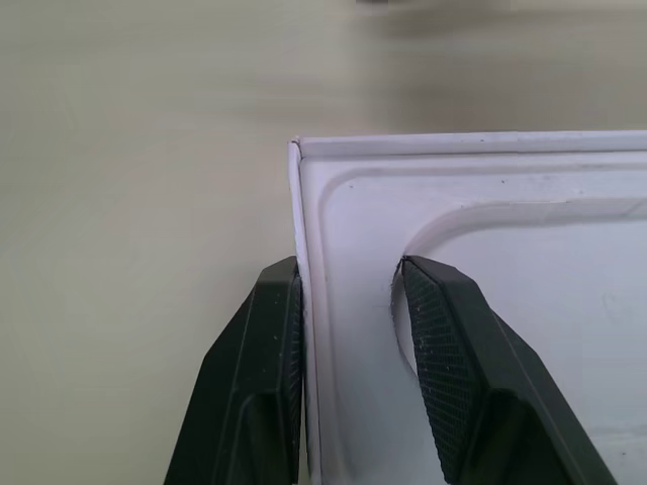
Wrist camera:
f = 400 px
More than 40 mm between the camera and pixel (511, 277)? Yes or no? Yes.
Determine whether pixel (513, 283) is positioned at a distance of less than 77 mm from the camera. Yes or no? No.
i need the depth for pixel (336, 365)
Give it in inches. Maybe 3.5 in.
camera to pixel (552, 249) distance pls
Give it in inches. About 4.3 in.
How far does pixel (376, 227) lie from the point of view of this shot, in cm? It's 10.4 cm away.
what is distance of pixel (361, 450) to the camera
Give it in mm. It's about 82 mm away.
